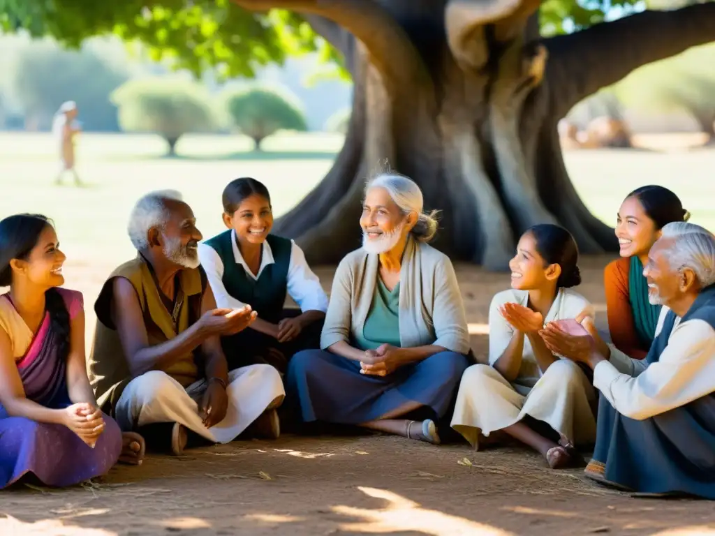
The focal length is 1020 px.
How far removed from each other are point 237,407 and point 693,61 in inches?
1644

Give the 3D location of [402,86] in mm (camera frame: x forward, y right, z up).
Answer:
(10352, 456, 1834)

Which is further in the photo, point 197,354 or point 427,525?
point 197,354

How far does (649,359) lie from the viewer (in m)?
4.11

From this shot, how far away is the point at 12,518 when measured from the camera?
3508 millimetres

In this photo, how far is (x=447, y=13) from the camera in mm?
9531

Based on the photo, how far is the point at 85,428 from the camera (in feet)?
12.4

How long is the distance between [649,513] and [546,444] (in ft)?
3.02

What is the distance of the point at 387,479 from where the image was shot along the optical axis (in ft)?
13.5

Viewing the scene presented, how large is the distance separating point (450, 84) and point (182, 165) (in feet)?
71.7

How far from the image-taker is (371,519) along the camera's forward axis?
3541 mm

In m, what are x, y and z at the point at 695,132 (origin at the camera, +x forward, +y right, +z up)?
(45.72, 15.09, 6.07)

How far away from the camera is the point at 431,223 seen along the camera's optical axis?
521cm

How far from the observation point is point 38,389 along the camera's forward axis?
4.09 meters

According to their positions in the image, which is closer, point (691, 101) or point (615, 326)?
point (615, 326)

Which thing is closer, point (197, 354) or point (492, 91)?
point (197, 354)

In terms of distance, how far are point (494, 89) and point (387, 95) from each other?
1.09m

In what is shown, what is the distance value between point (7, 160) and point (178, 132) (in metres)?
7.01

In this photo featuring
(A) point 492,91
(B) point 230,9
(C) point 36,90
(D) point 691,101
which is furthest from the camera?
(C) point 36,90

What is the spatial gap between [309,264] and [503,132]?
7.92ft

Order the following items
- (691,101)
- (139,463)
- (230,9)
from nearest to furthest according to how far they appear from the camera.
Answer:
1. (139,463)
2. (230,9)
3. (691,101)

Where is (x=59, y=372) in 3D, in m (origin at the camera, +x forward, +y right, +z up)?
(4.13, -1.20, -0.42)

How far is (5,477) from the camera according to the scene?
153 inches
